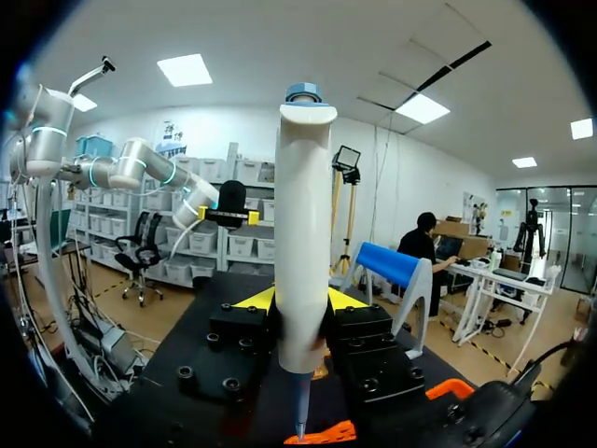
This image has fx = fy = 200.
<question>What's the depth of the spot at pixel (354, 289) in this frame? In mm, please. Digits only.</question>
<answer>856</answer>
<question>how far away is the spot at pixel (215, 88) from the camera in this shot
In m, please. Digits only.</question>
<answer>2.027</answer>
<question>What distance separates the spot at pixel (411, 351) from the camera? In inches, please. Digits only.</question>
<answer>14.1</answer>
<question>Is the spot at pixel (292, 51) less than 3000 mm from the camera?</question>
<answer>yes</answer>
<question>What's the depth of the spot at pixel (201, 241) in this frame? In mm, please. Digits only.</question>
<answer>1931</answer>
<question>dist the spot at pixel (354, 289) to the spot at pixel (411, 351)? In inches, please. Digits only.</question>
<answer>19.7</answer>
